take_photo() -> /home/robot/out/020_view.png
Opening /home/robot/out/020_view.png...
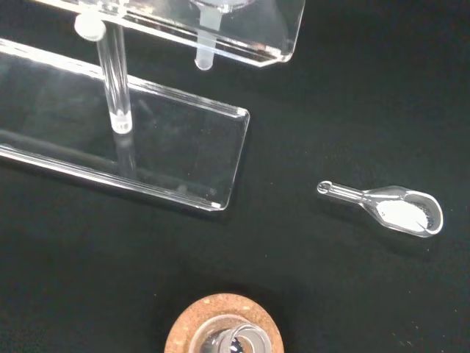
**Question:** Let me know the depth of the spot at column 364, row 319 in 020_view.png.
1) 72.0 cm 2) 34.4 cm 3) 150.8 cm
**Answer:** 2)

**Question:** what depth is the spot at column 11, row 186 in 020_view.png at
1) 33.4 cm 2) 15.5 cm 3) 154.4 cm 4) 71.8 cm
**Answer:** 1)

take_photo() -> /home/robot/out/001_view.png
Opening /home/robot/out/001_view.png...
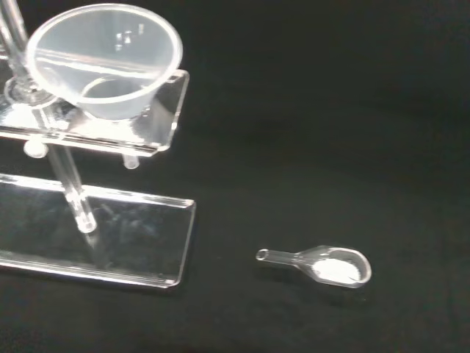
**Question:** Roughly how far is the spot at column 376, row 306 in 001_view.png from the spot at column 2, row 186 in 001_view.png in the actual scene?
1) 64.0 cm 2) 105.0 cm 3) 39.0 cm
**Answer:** 3)

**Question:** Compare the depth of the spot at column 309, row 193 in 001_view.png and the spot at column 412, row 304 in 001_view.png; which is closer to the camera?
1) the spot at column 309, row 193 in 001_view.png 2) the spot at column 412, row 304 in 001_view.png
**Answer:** 2)

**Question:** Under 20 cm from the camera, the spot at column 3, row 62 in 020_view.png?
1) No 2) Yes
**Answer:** 1)

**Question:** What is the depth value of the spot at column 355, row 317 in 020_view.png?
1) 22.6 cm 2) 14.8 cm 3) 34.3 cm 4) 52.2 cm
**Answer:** 3)

